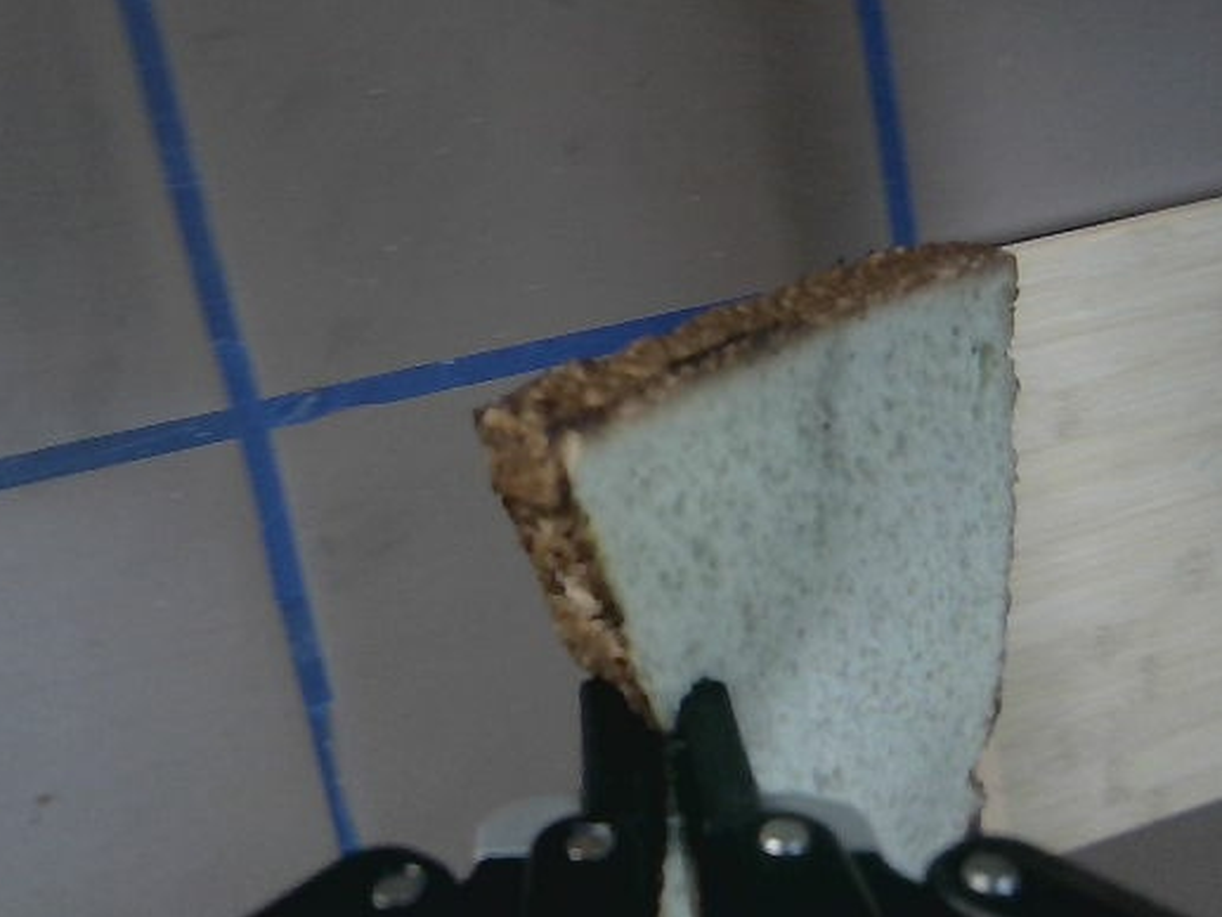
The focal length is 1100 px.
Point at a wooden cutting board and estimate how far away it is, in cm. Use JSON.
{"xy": [1164, 679], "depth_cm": 42.2}
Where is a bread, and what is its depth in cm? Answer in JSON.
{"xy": [759, 502], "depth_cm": 15.2}
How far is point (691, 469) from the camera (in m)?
0.14
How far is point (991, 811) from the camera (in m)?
0.42
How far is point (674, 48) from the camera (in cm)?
36.5
